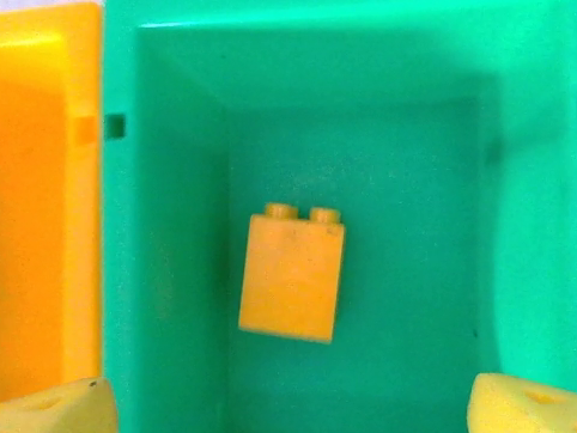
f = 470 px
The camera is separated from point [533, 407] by 2.9 inches.
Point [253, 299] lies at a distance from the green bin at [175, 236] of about 1.3 inches.
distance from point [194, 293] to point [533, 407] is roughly 4.3 inches
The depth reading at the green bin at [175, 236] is 5.6 inches.
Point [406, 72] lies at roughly 6.0 inches from the camera.
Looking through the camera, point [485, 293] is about 6.8 inches away.
